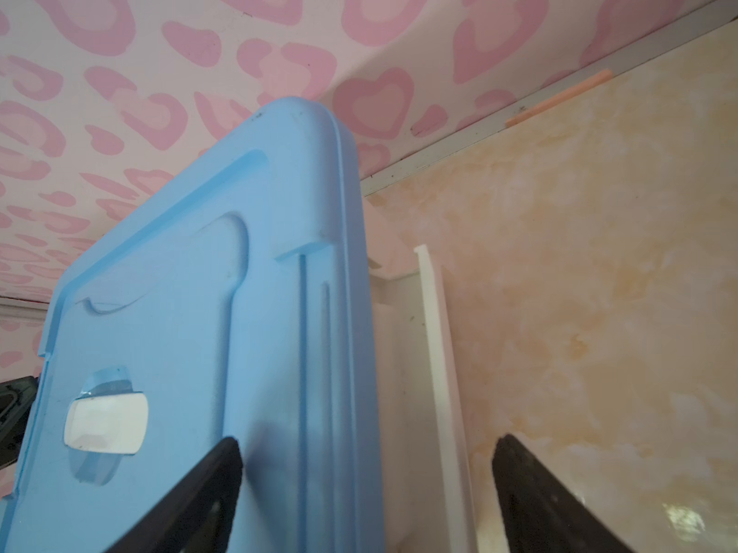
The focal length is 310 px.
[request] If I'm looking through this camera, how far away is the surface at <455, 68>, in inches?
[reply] around 9.9 inches
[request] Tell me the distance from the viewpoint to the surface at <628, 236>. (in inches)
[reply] around 7.9 inches
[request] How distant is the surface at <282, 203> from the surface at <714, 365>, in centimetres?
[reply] around 23.3 centimetres
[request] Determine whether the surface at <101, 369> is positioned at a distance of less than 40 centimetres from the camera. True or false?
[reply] true
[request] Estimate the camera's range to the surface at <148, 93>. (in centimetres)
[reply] around 25.5 centimetres
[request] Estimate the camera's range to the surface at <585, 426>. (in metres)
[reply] around 0.191 metres
